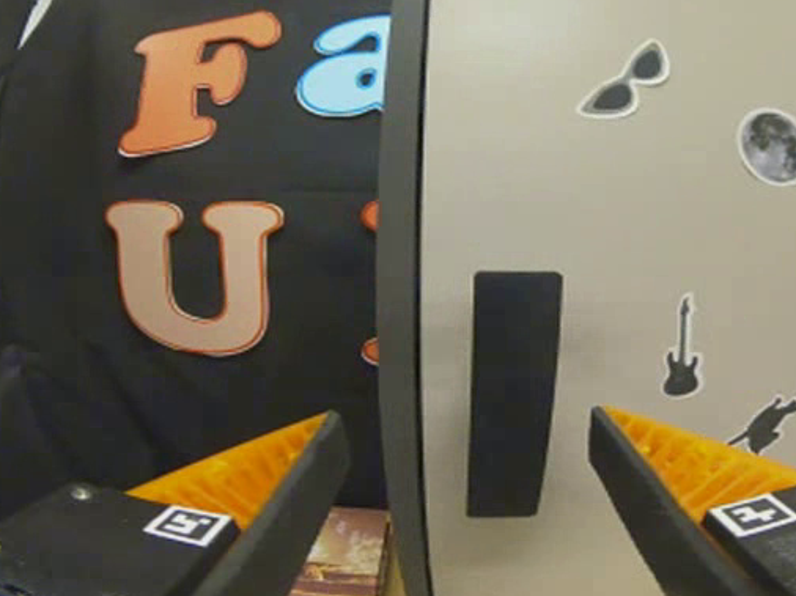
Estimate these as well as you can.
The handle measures 3.6 cm across.
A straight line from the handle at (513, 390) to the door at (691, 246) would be 11.4 cm long.
